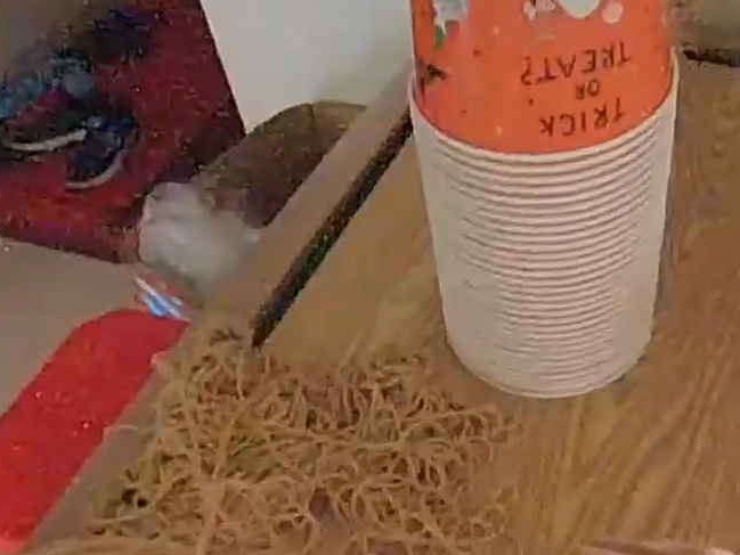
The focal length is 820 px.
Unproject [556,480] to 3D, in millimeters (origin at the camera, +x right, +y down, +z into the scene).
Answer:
(131, 141, 562)

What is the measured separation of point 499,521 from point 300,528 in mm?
132

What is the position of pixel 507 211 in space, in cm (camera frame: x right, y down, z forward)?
(8.7, -4.2, 50.7)

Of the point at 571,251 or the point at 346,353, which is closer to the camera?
the point at 571,251

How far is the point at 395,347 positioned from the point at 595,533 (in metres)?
0.214

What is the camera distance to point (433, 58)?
0.449 metres

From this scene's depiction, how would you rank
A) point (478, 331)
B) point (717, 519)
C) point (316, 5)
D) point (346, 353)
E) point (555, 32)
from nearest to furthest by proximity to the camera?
point (555, 32) → point (717, 519) → point (478, 331) → point (346, 353) → point (316, 5)

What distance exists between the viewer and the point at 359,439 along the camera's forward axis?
0.579 meters

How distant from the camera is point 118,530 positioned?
584mm

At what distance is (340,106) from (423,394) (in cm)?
83.8

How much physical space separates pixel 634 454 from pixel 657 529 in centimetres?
5.7

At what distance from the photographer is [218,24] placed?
1348 mm

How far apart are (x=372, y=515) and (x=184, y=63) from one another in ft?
3.044

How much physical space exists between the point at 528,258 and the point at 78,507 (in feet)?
1.207

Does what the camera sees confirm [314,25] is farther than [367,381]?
Yes

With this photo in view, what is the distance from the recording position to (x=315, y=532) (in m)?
0.555

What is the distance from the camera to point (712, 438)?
22.05 inches

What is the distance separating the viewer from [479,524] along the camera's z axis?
0.542 metres

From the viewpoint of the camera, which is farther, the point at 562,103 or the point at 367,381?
the point at 367,381

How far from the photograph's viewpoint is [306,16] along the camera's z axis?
1317 mm

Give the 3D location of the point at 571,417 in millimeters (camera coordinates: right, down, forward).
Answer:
(150, 104, 594)

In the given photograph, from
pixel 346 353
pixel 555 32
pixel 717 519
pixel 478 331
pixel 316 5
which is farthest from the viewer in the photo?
pixel 316 5

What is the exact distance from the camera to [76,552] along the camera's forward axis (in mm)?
584
